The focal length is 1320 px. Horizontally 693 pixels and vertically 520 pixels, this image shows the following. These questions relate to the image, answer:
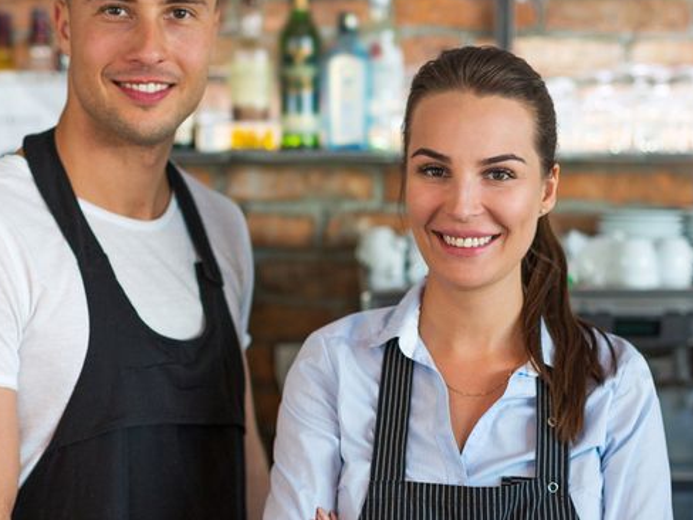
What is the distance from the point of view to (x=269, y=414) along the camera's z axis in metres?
2.81

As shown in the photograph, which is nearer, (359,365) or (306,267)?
(359,365)

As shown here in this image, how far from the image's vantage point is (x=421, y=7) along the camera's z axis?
2835 millimetres

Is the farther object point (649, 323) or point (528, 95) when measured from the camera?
point (649, 323)

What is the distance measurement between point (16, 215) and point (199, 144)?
44.9 inches

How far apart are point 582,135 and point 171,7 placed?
48.6 inches

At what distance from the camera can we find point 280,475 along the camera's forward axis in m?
1.58

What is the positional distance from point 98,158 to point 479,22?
1.30 metres

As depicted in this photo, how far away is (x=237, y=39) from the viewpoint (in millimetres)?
2837

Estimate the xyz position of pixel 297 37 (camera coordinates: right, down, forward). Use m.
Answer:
(-0.10, -0.46, 2.72)

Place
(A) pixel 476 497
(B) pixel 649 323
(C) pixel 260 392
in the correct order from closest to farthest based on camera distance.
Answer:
(A) pixel 476 497 < (B) pixel 649 323 < (C) pixel 260 392

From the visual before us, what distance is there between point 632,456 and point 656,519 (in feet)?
0.25

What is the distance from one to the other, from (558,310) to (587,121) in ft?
3.66

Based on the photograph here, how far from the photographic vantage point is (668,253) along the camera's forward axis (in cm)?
246

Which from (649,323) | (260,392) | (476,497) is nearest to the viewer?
(476,497)

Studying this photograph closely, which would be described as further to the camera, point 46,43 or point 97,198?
point 46,43

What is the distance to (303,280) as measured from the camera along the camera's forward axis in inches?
112

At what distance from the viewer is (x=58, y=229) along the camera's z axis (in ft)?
5.51

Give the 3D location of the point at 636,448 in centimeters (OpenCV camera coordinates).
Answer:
(34, 22, 154)

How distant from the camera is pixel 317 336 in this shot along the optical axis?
1.66m

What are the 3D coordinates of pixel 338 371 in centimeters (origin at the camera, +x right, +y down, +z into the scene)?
(-1, 14, 162)

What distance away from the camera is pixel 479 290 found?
164 cm

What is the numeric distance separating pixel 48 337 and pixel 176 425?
9.0 inches
